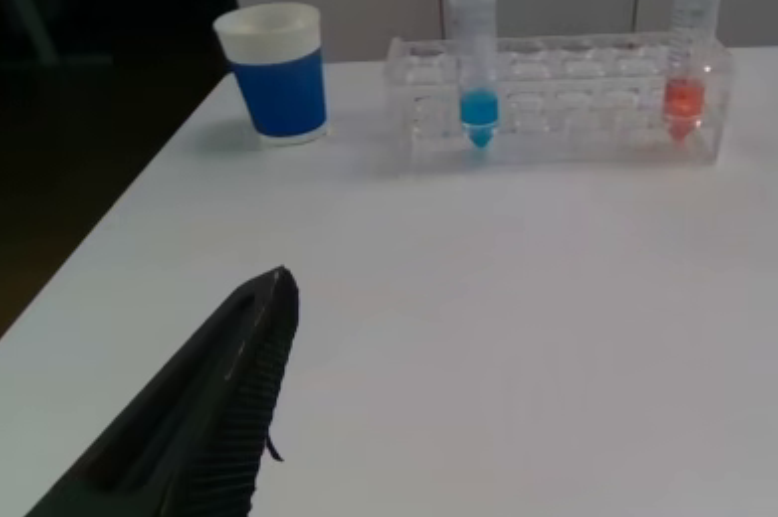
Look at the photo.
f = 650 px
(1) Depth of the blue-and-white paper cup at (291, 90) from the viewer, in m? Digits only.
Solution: 0.486
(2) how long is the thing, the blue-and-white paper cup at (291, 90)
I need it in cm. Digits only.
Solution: 10.7
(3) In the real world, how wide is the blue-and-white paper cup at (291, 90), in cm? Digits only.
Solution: 6.3
